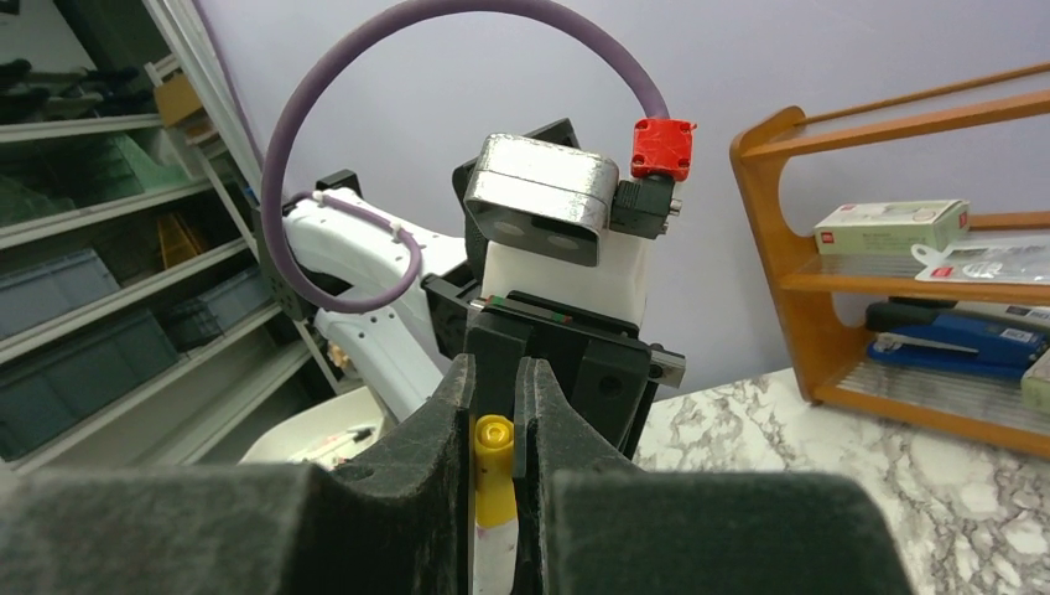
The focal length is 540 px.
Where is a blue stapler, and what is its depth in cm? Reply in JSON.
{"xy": [931, 337], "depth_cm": 52.7}
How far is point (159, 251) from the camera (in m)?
1.470
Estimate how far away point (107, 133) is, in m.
1.411
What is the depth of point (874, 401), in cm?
50.8
